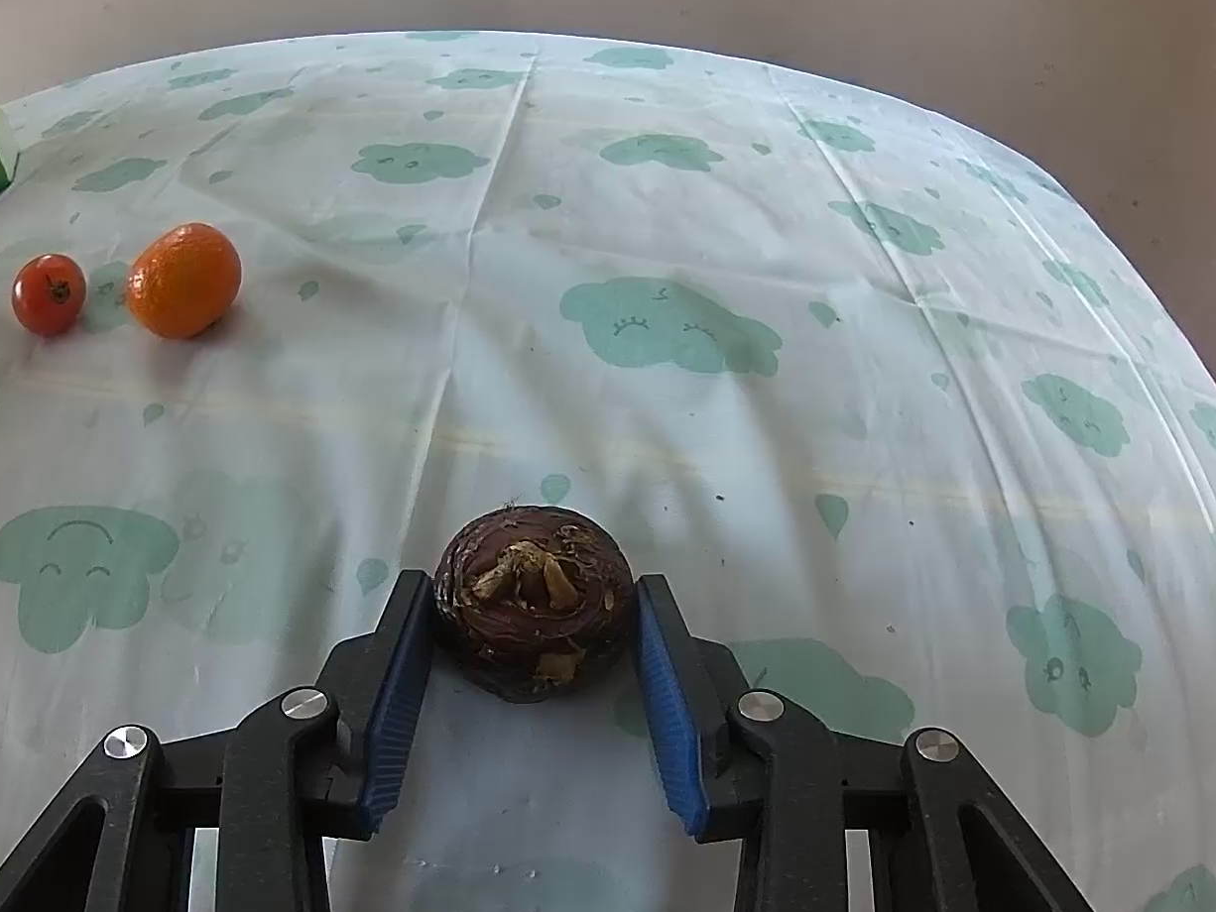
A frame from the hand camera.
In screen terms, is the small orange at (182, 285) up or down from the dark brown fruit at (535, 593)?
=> up
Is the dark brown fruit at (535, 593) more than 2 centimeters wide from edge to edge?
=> yes
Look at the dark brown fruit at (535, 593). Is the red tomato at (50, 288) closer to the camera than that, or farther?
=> farther
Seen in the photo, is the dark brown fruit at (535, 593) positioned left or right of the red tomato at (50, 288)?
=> right
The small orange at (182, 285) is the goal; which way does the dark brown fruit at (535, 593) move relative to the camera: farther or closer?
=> farther
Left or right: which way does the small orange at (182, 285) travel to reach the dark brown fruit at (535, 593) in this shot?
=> right
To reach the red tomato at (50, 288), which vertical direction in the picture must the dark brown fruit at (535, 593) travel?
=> up
